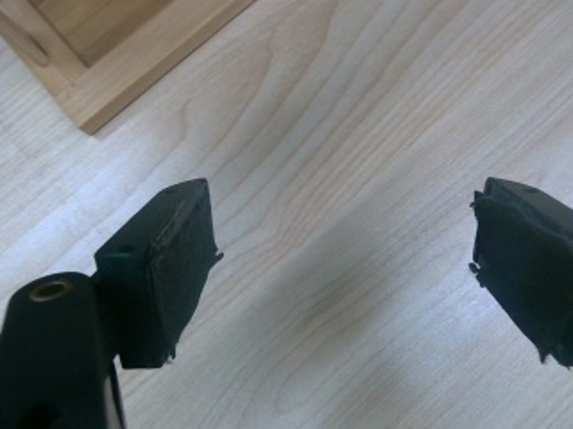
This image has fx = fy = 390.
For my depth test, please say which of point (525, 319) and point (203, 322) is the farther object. point (203, 322)
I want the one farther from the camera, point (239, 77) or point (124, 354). point (239, 77)
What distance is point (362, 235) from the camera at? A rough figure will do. 168 millimetres
